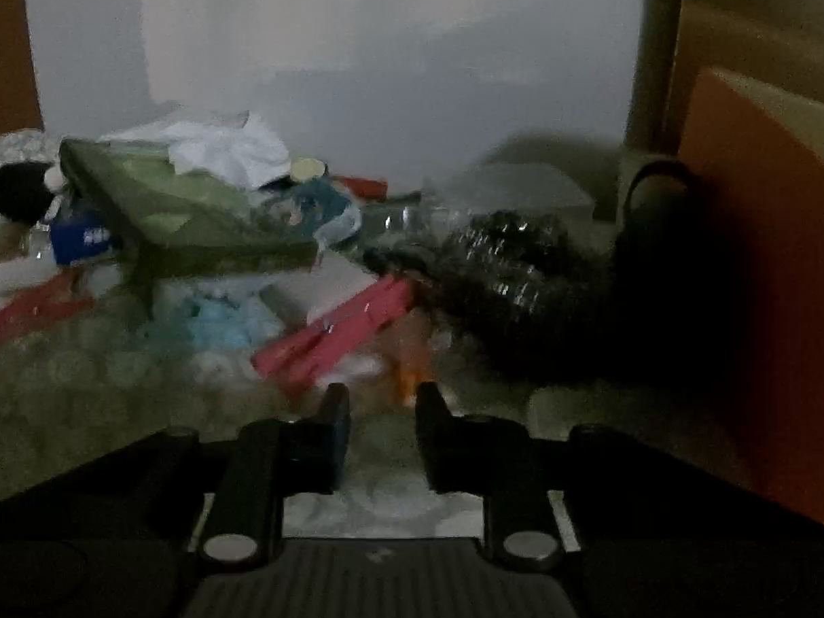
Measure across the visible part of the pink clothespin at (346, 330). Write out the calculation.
Physical size ≈ 6.2 cm
Edges: (269, 378), (412, 290)
Apparent size = √((412 - 269)² + (378 - 290)²) = 168 px
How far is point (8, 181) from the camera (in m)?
0.25
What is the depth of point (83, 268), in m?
0.20
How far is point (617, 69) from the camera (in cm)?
25.0
